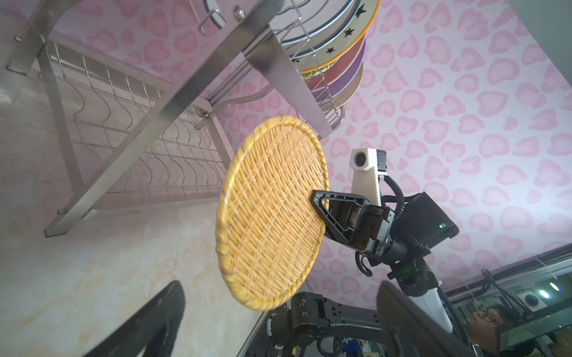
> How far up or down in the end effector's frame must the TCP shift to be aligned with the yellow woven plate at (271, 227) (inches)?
It's 1.6 in down.
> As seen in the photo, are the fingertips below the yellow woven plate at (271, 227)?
Yes.
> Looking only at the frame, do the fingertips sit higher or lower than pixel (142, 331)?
In the frame, the fingertips appear higher than pixel (142, 331).
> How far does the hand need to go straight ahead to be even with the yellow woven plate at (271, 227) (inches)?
That'd be 3.6 in.
